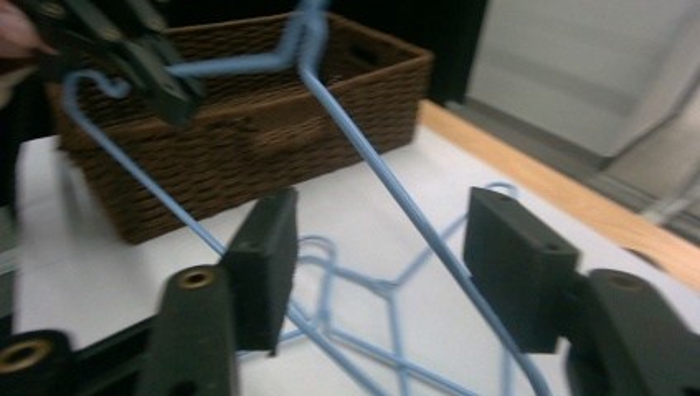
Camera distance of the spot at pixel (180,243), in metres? Roughly 0.348 m
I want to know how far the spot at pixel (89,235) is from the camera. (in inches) Roughly 13.8 in
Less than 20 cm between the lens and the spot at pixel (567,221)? No
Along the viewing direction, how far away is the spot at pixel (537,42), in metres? Roughly 1.589 m
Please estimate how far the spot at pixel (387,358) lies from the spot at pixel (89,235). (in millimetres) Roughly 308 mm
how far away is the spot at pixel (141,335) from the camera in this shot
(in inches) Roughly 2.5 in
